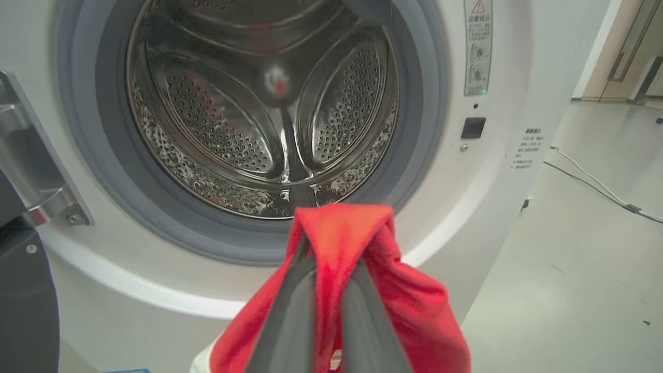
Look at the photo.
By my estimate, the spot at <181, 264> is 29.7 cm from the camera.
Along the camera's viewing axis, the spot at <528, 103> is 23.6 cm out.
Between the spot at <245, 233> and the spot at <527, 105>, the one that comes first in depth is the spot at <527, 105>.
From the lens, the spot at <187, 299> is about 31.3 cm away.
The range from the camera to the spot at <409, 183> is 29.1 cm.
The range from the camera to the spot at <189, 296> is 31.5 cm.
The direct distance between the spot at <187, 299> and the spot at <527, 105> works out to 43.5 cm.
